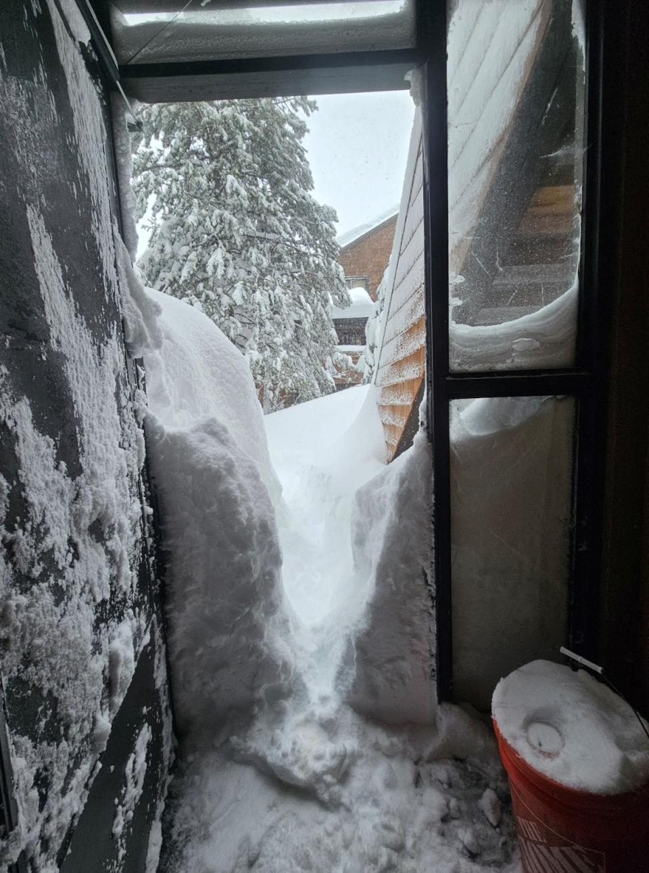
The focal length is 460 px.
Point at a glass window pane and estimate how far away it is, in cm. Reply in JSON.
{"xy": [508, 536], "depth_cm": 153.8}
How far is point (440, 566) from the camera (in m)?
1.54
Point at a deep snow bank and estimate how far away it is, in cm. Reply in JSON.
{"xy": [215, 525], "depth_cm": 149.1}
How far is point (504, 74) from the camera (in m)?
1.41
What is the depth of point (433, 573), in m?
1.55
